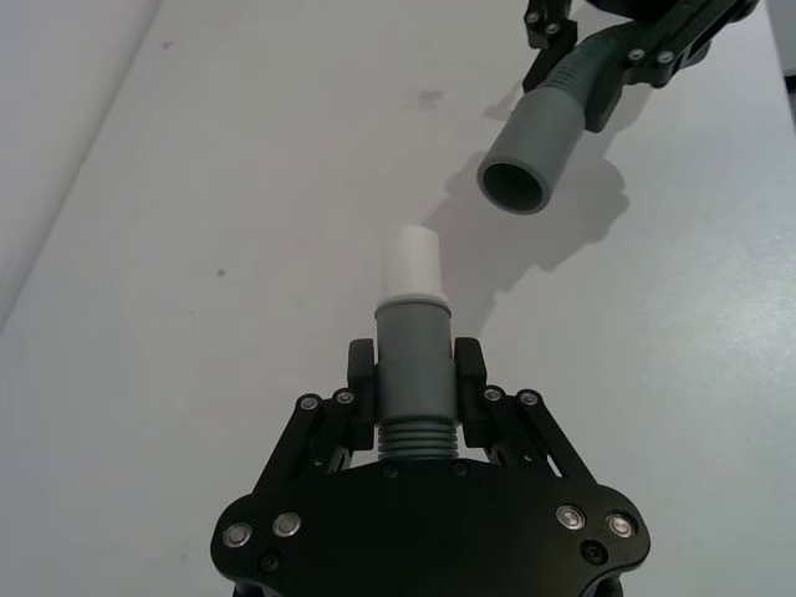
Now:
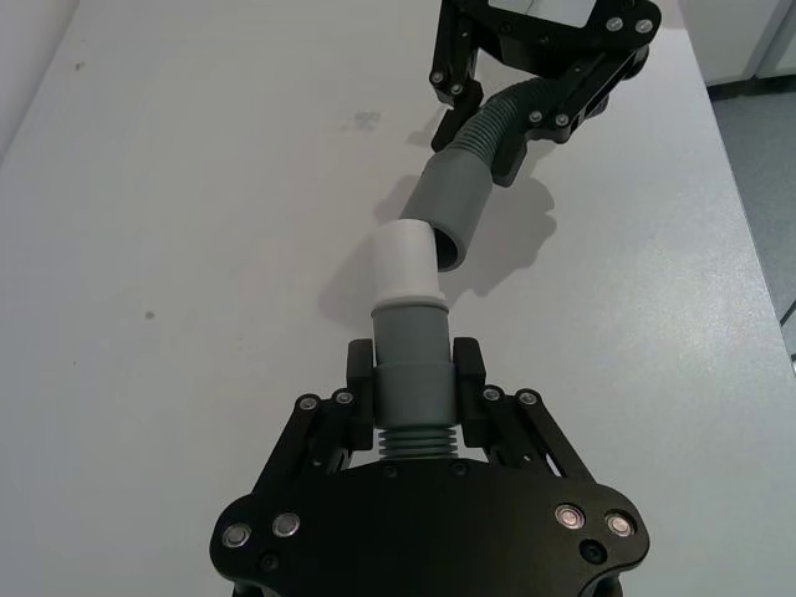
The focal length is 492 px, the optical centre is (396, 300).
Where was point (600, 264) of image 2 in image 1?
[673, 244]
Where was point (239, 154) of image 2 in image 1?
[312, 129]
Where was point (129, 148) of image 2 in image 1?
[211, 122]
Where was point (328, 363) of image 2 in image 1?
hidden
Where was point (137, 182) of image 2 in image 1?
[218, 154]
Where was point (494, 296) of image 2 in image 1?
[560, 272]
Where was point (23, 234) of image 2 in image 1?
[117, 200]
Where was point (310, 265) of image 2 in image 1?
[378, 236]
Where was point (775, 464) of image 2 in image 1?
out of view
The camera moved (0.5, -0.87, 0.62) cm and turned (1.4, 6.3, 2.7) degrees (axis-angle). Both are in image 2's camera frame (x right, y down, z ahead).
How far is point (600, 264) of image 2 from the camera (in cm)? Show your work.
Match in image 1: (673, 244)
Lens distortion: small
Corrected for the turn = (673, 244) rotated by (-1.4, -6.3, -2.7) degrees = (603, 248)
Parallax in y = 248 - 264 = -16 px
Pixels from centre = 248 - 300 = -52 px
Depth = (focal length · move down - pixels from centre · move ahead) / parallax = (492 · (-0.87) - (-52) · 0.62) / (-16) = (-428.04 - (-32.24)) / (-16) = -395.8 / (-16) = 24.7 cm
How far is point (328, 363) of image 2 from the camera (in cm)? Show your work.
Match in image 1: hidden, so can't triangulate
Estimated depth ≈ 23.3 cm
